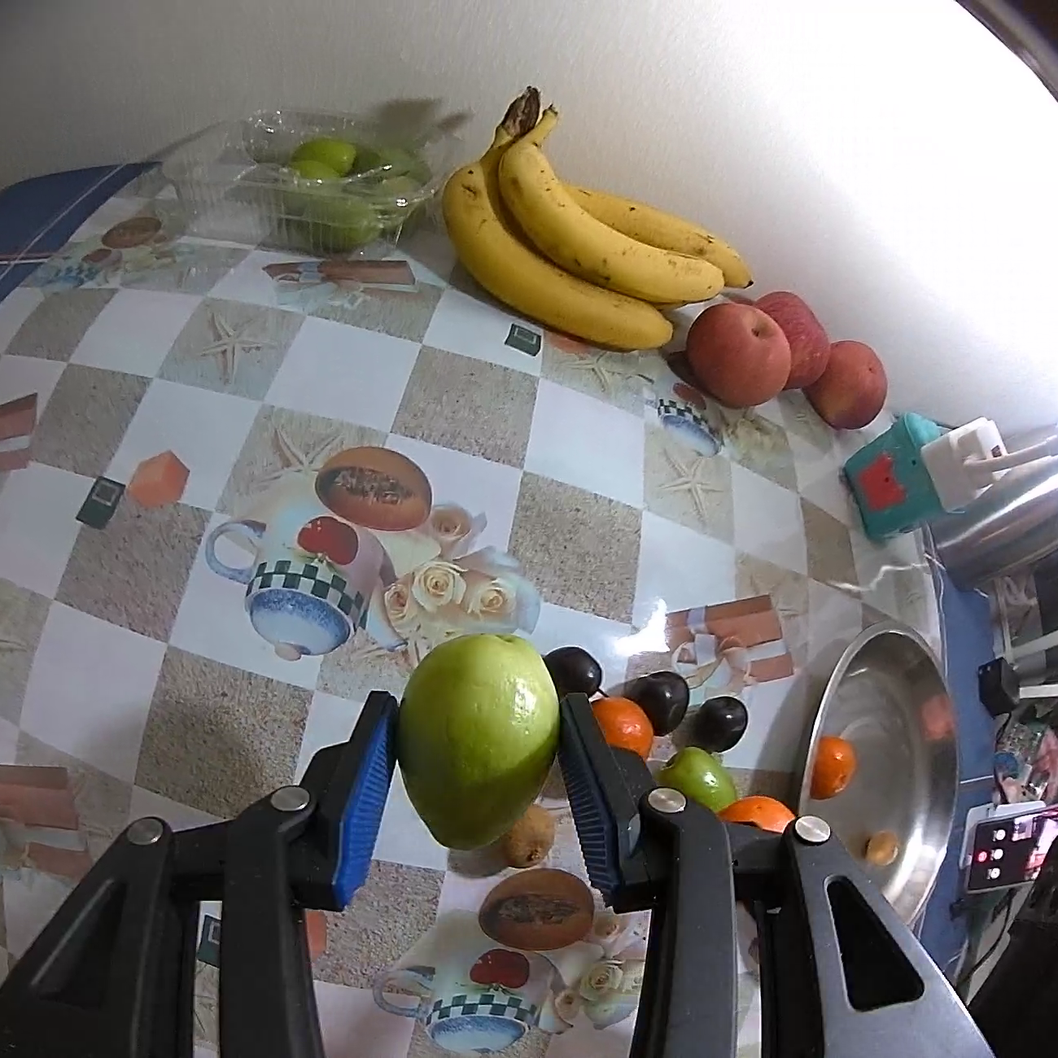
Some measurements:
For the green guava at [478, 736], the width is 0.036 m.
As for the green guava at [478, 736] and the table at [137, 455], the farther away is the table.
The green guava at [478, 736] lies at a distance from the table at [137, 455] of about 0.206 m.
